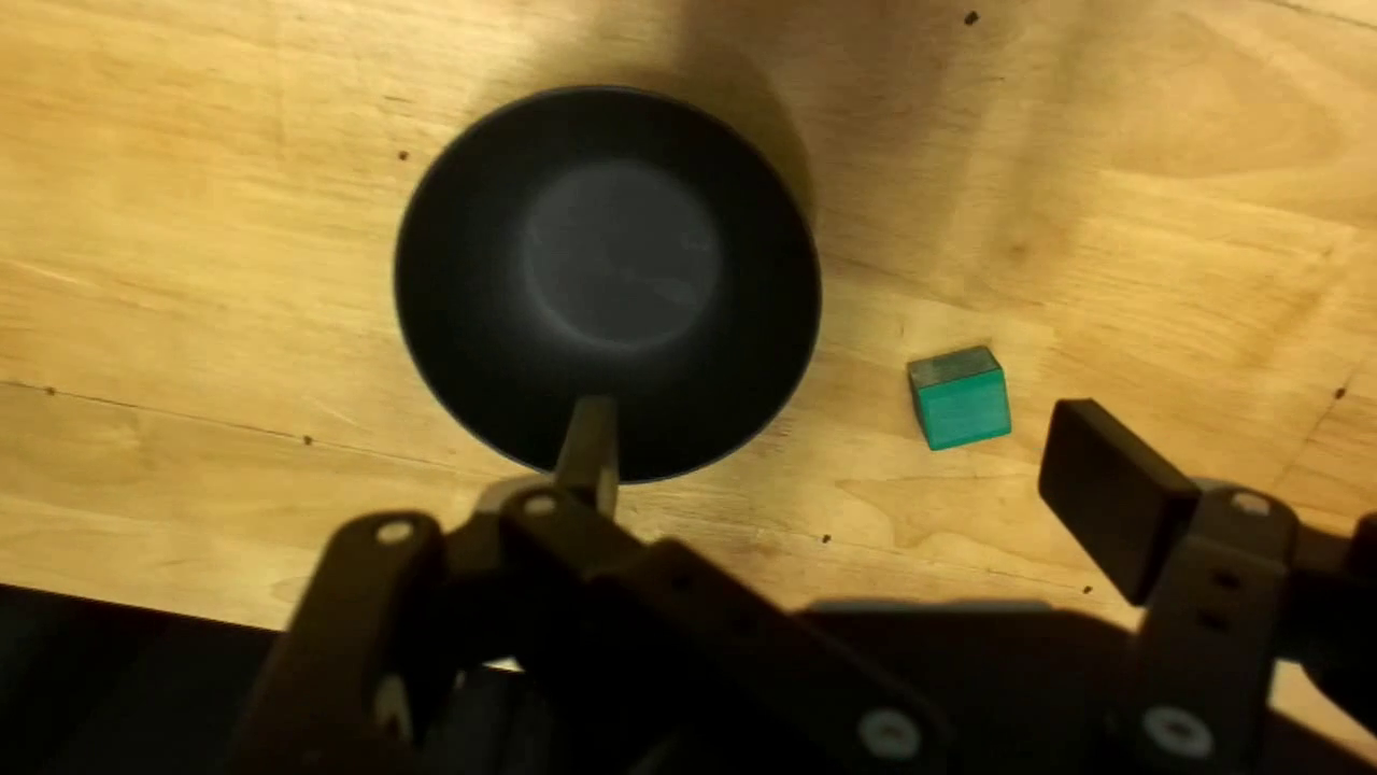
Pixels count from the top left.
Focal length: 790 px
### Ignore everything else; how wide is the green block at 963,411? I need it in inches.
1.8

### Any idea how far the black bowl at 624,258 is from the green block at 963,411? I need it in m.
0.185

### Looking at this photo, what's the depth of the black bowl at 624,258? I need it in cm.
38.0

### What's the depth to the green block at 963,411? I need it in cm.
39.6

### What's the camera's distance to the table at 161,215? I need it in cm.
38.0

